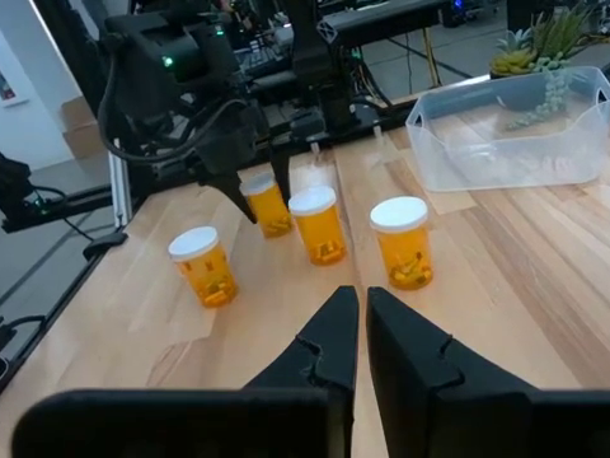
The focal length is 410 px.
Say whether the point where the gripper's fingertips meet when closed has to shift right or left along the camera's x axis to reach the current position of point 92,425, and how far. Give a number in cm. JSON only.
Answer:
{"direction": "left", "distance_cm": 3.5}

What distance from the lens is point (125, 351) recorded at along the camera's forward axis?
379 mm

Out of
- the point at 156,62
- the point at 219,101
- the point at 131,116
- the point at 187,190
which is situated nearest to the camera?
the point at 156,62

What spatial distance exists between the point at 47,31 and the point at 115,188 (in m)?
0.246

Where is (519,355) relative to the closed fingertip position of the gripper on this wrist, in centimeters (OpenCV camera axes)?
(12.2, 6.3, 15.0)

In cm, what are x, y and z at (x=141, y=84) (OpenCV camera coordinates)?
(-13.2, -11.7, 34.1)

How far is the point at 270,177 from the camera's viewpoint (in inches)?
18.34

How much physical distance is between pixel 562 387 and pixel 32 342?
47.3 centimetres

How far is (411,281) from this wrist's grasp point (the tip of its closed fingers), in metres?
0.240

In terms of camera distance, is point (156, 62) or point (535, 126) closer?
point (156, 62)

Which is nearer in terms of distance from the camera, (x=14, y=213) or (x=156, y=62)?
(x=156, y=62)

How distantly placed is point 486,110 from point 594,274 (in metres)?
0.337

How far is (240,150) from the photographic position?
384mm

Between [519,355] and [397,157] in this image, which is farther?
[397,157]

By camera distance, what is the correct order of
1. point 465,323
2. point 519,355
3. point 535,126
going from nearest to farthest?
point 519,355, point 465,323, point 535,126

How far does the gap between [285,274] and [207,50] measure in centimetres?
22.2

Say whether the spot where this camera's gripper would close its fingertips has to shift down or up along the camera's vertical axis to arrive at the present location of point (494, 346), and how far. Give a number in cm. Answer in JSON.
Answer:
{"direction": "down", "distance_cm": 6.0}

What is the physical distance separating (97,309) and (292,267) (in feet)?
0.725

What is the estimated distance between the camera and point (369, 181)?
0.546 meters

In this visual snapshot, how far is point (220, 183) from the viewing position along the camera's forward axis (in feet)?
1.479

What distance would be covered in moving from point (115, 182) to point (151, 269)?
0.255 metres

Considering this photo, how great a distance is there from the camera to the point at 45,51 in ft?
14.267

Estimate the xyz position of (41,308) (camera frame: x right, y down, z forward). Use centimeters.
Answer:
(-30.0, 9.1, 48.5)

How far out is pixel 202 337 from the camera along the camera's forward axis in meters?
0.366

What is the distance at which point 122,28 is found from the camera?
1.070 feet

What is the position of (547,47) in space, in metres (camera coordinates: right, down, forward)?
(0.344, -0.257, 0.564)

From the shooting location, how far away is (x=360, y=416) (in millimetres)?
256
